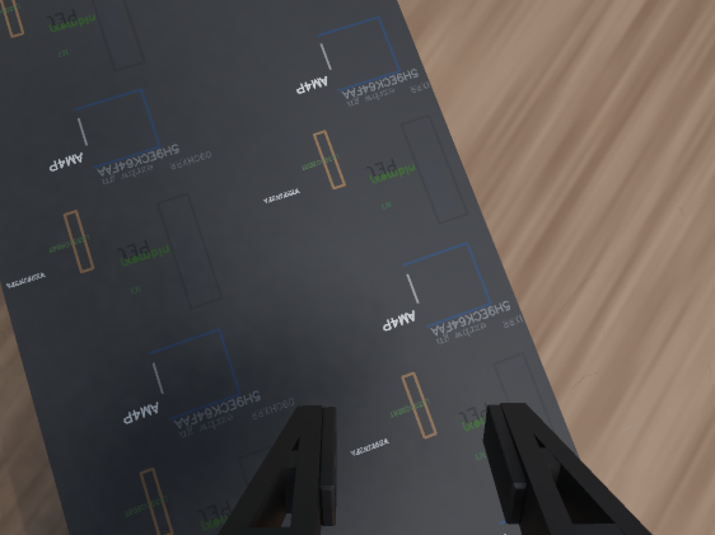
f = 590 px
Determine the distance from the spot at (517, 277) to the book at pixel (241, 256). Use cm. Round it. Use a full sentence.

As the crow flies, the spot at (517, 277) to the book at pixel (241, 256) is 9 centimeters.

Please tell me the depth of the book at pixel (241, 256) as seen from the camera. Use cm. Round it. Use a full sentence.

From the viewpoint of this photo, the book at pixel (241, 256) is 19 centimeters away.

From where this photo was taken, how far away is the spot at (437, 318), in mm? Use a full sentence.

The spot at (437, 318) is at a depth of 188 millimeters.

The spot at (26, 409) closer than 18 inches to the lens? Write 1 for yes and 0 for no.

1

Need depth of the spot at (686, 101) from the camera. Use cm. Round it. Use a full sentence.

Measured from the camera, the spot at (686, 101) is 22 centimeters away.

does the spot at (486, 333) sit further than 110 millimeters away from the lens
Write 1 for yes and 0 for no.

1

